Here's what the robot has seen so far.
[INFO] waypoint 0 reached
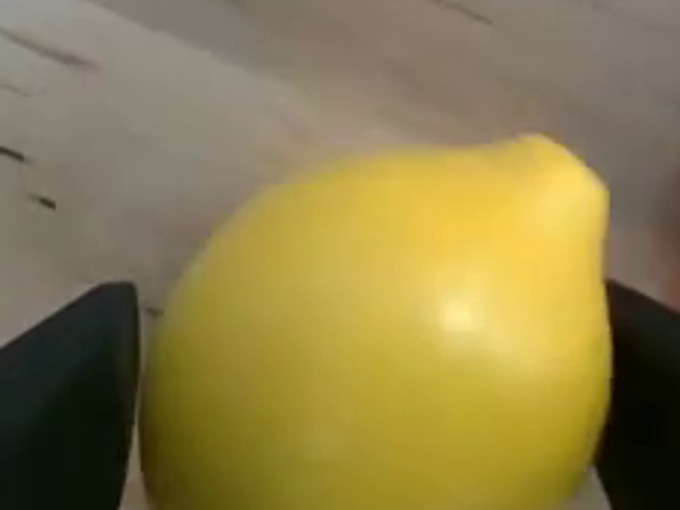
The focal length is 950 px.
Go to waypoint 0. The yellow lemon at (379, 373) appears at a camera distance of 7.8 cm.
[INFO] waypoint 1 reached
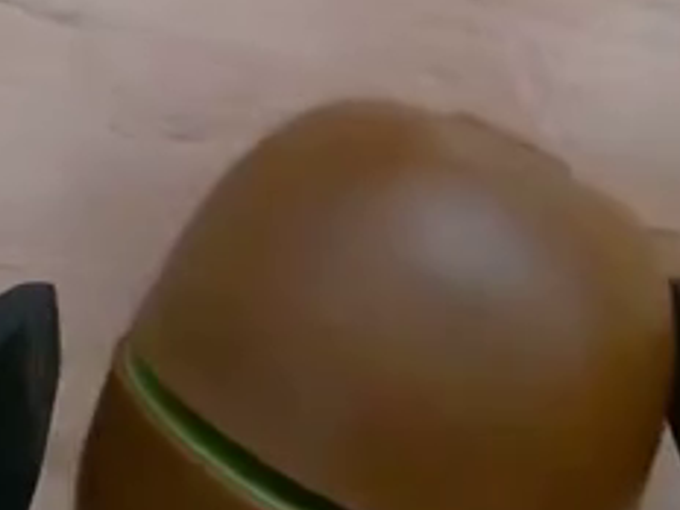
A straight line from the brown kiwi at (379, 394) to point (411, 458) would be 0.6 cm long.
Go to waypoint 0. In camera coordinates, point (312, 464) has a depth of 7.9 cm.
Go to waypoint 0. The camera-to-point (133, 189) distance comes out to 11.4 cm.
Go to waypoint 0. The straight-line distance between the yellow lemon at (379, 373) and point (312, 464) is 0.9 cm.
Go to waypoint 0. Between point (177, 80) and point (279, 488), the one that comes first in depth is point (279, 488).
